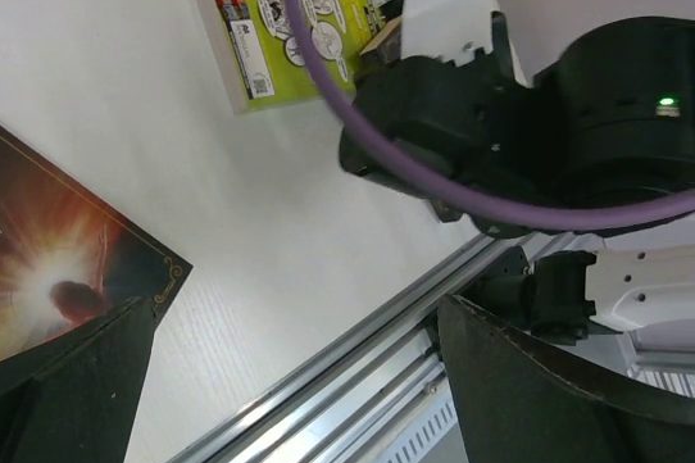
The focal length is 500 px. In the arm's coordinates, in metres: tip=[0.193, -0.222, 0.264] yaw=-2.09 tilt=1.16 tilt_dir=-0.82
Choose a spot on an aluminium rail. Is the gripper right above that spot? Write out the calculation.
Aluminium rail: at (323, 385)
Going straight down, the gripper lands at: (102, 329)
Gap right in the image ≈ 0.197 m
Gap up in the image ≈ -0.047 m
Image right, in the arm's axes = (cos(yaw), sin(yaw)) = (cos(-2.09), sin(-2.09)) = (-0.496, -0.868)
Image up, in the arm's axes = (-sin(yaw), cos(yaw)) = (0.868, -0.496)
Move = gap right × image right + gap up × image up = 0.197 × (-0.496, -0.868) + (-0.047) × (0.868, -0.496) = (-0.139, -0.148) m
Target = tip + move = (0.193, -0.222) + (-0.139, -0.148) = (0.054, -0.370) m
Distance to move = √((-0.139)² + (-0.148)²) = 0.203 m
Lined up (within 0.02 m)? 0.203 ≥ 0.02, so no
